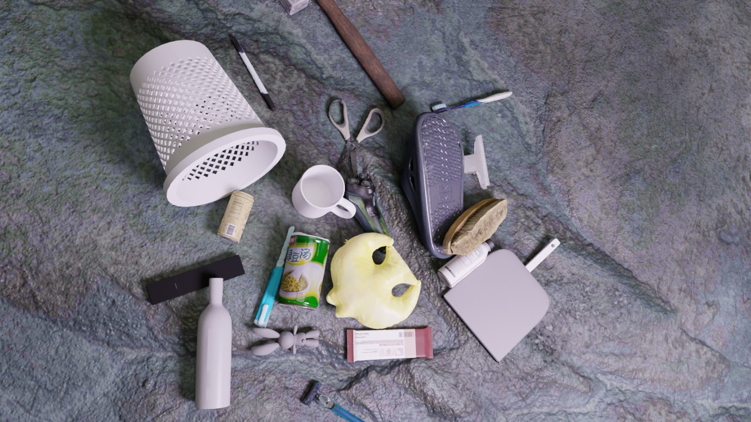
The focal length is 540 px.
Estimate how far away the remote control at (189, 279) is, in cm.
87.0
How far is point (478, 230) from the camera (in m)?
0.968
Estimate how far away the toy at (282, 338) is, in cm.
88.7
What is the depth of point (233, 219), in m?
0.874
